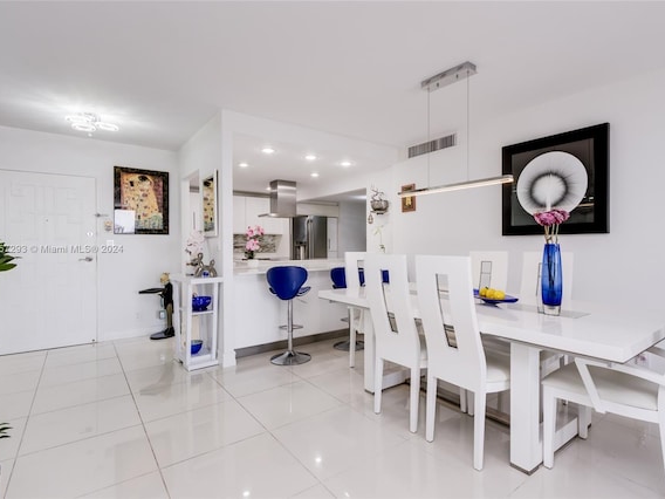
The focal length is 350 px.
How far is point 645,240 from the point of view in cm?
266

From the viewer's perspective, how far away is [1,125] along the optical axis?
13.1 ft

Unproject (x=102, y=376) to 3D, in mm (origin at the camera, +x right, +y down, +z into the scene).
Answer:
(-2116, 1172, 3353)

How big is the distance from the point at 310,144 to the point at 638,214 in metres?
3.15

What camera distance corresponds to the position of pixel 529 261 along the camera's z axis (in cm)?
278

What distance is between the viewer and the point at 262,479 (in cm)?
181

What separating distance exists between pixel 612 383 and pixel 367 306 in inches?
57.4

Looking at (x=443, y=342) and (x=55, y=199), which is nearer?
(x=443, y=342)

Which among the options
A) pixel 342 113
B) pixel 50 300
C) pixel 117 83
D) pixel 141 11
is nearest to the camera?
pixel 141 11

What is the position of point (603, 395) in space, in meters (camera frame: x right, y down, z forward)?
(1.30, 0.70, 1.63)

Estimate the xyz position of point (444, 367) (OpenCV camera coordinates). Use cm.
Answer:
(66, 69, 205)

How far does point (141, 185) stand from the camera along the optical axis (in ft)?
15.6

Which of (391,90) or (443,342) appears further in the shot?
(391,90)

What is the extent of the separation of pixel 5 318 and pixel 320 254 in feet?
15.5

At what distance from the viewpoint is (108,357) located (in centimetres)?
391

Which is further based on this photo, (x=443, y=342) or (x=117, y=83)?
(x=117, y=83)

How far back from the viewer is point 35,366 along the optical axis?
3673mm

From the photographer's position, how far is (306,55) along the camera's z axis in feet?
8.18

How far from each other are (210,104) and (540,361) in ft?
11.2

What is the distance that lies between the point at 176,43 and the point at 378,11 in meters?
1.35

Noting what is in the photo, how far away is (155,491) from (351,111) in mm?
3302

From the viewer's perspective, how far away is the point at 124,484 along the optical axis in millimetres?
1814

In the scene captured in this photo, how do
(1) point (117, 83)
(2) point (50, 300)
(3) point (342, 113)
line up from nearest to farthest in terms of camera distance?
(1) point (117, 83) < (3) point (342, 113) < (2) point (50, 300)
